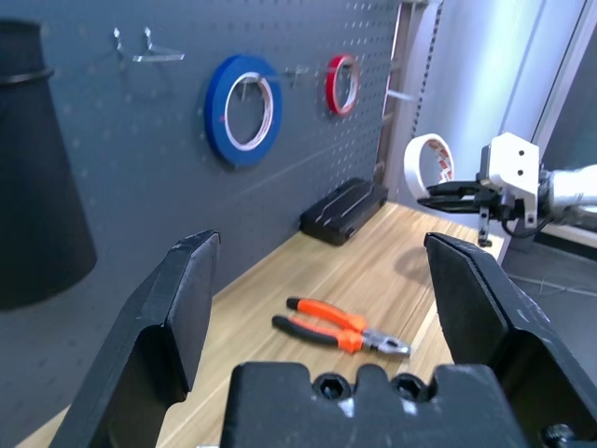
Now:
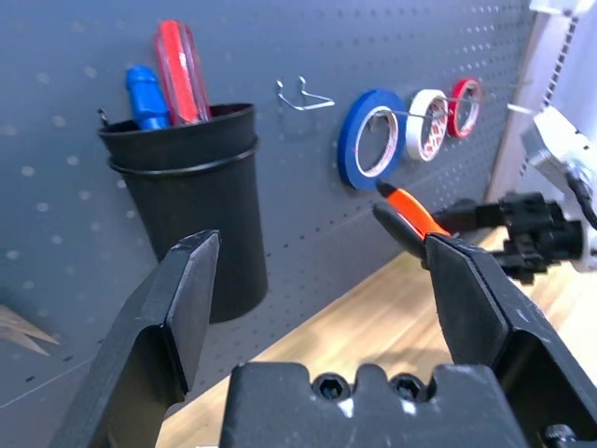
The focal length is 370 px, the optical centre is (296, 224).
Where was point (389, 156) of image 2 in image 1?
[266, 128]
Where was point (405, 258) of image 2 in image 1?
[298, 238]
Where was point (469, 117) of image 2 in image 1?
[349, 95]
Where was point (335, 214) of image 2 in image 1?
[211, 191]
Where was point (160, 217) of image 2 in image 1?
out of view
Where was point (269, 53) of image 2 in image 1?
out of view
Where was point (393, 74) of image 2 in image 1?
[261, 40]
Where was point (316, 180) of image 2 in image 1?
[182, 152]
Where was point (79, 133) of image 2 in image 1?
out of view
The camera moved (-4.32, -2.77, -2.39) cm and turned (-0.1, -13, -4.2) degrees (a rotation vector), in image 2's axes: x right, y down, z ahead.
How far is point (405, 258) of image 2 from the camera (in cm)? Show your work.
Match in image 1: (298, 238)
Lens distortion: small
With the camera's turn undone = (298, 238) rotated by (0.1, 13, 4.2) degrees = (382, 241)
Parallax in x = 382 - 405 = -23 px
Pixels from centre = 382 - 296 = 86 px
Depth = (focal length * move right - pixels from centre * move ahead) / parallax = (370 * (-4.32) - 86 * (-2.39)) / (-23) = (-1598.4 - (-205.54)) / (-23) = -1392.86 / (-23) = 60.6 cm
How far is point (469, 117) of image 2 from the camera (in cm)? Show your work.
Match in image 1: (349, 95)
Lens distortion: small
With the camera's turn undone = (349, 95) rotated by (0.1, 13, 4.2) degrees = (449, 94)
Parallax in y = 94 - 117 = -23 px
Pixels from centre = 94 - 224 = -130 px
Depth = (focal length * move down - pixels from centre * move ahead) / parallax = (370 * (-2.77) - (-130) * (-2.39)) / (-23) = (-1024.9 - 310.7) / (-23) = -1335.6 / (-23) = 58.1 cm
